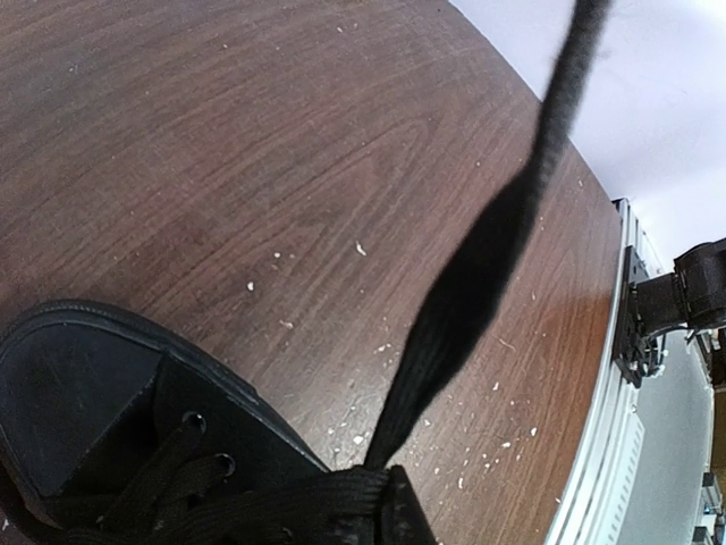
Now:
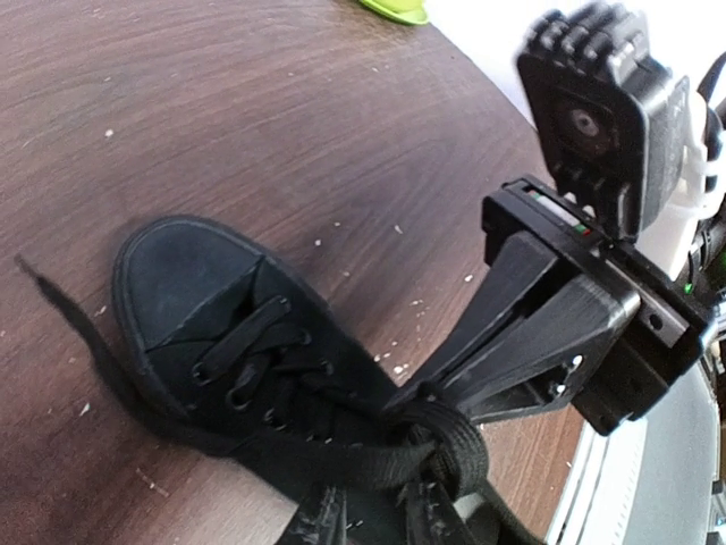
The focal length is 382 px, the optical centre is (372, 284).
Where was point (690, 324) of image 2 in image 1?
moved
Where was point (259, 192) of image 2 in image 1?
[171, 224]
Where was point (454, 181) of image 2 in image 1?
[436, 170]
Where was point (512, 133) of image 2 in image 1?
[508, 100]
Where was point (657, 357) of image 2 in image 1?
moved
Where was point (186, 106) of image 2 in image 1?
[83, 111]
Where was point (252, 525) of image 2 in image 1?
out of view
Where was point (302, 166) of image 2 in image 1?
[231, 176]
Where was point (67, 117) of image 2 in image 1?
out of view
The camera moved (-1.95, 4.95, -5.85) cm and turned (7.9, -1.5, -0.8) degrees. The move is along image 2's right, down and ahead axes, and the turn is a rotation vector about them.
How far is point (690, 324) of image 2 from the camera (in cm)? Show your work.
Match in image 1: it moved, so can't triangulate
Depth ≈ 9.3 cm
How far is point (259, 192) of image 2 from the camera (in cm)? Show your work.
Match in image 1: (171, 224)
Lens distortion: too large to triangulate
Depth ≈ 22.4 cm
